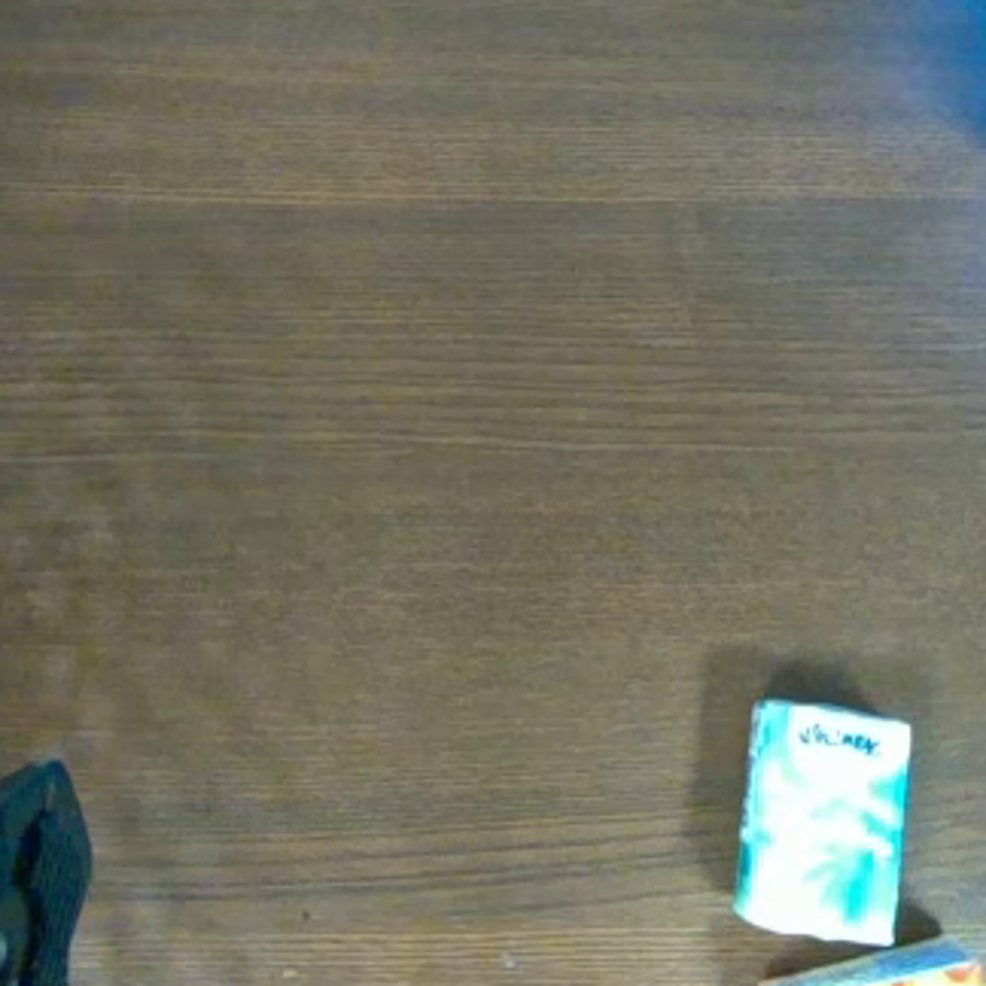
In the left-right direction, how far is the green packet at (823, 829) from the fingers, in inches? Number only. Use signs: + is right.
3.3
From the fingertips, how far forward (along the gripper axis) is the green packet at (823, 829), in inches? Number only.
7.1
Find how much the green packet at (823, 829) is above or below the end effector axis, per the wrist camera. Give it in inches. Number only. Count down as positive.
7.5
